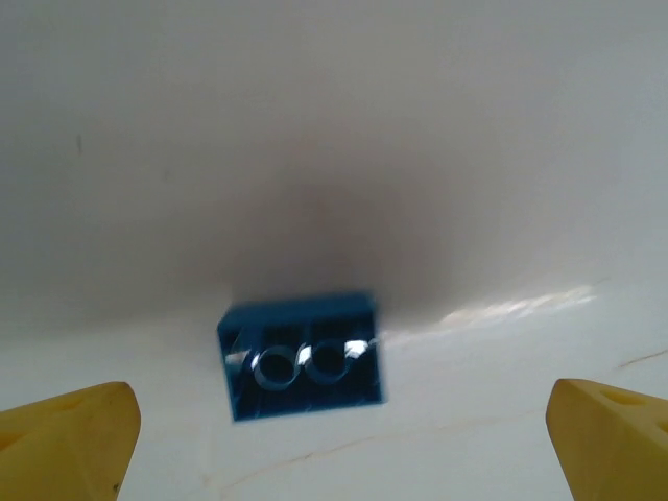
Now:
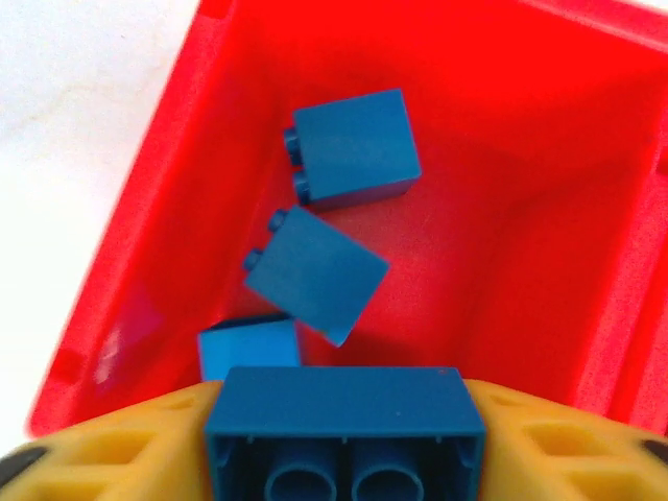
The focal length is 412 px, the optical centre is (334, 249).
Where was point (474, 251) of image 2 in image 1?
out of view
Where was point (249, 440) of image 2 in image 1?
on the gripper
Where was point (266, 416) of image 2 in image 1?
moved
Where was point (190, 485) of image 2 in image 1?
on the gripper
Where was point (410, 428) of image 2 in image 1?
moved
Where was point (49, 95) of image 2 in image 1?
out of view
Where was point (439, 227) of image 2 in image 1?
out of view
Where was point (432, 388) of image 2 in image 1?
on the gripper
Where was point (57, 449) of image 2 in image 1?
on the gripper
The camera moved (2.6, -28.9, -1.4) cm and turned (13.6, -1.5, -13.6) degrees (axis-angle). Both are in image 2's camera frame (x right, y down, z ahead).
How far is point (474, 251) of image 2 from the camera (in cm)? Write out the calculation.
Same point in image 1: out of view, so can't triangulate
Depth by eye ≈ 17.2 cm
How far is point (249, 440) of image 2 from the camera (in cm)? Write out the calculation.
Same point in image 1: it moves with the camera, so can't triangulate
Depth by eye ≈ 6.6 cm
